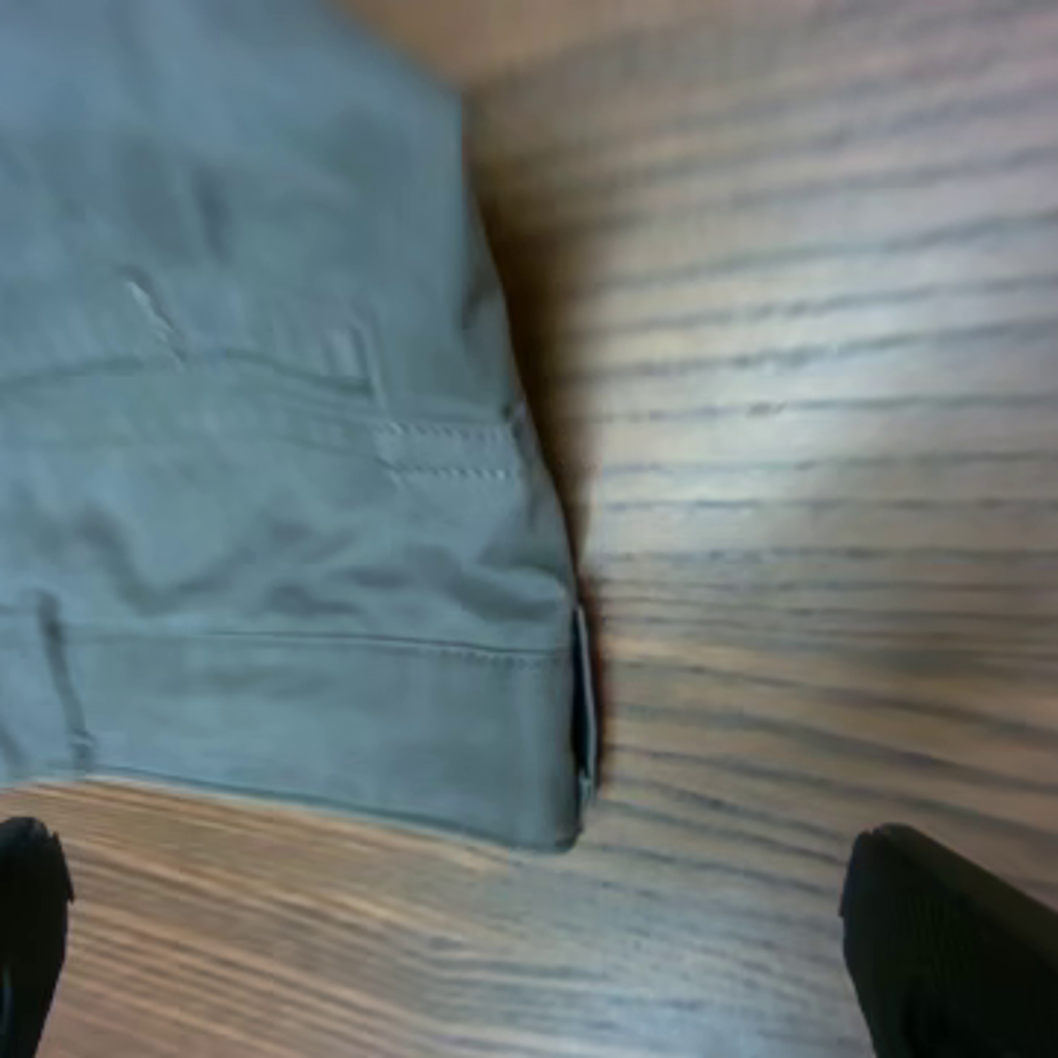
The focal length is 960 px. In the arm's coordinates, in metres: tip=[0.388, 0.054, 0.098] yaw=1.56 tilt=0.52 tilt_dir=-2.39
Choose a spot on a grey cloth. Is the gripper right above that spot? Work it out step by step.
Grey cloth: at (33, 474)
Going straight down, the gripper lands at: (644, 671)
Error right in the image: about -0.163 m
Error up in the image: about 0.037 m
Image right, in the arm's axes = (cos(yaw), sin(yaw)) = (cos(1.56), sin(1.56)) = (0.011, 1.000)
Image up, in the arm's axes = (-sin(yaw), cos(yaw)) = (-1.000, 0.011)
Move = error right * image right + error up * image up = -0.163 * (0.011, 1.000) + 0.037 * (-1.000, 0.011) = (-0.039, -0.163) m
Target = tip + move = (0.388, 0.054) + (-0.039, -0.163) = (0.349, -0.109) m
Distance to move = sqrt((-0.039)^2 + (-0.163)^2) = 0.168 m
Lined up (within 0.02 m)? 0.168 >= 0.02, so no
